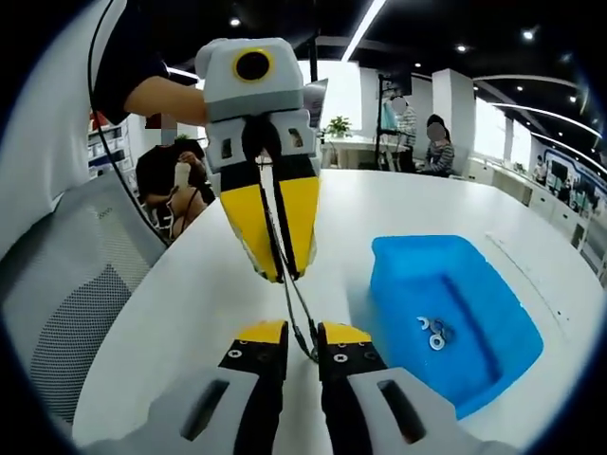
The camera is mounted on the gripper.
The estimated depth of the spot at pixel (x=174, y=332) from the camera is 14 centimetres.
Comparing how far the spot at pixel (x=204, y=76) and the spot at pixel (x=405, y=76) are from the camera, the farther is the spot at pixel (x=405, y=76).
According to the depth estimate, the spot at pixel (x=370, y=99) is 338 centimetres from the camera.
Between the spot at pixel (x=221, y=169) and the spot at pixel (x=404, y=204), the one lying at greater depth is the spot at pixel (x=404, y=204).
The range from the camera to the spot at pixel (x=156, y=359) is 11 centimetres.
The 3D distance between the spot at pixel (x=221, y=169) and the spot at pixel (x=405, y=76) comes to 185 centimetres.
